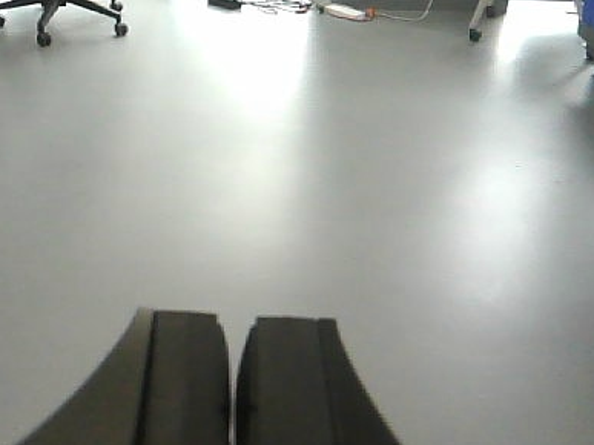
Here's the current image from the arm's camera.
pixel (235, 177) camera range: 2.26 m
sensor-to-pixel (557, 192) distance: 2.28 m
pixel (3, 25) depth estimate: 3.47 m
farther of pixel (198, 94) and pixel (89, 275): pixel (198, 94)
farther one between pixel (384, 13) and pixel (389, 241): pixel (384, 13)
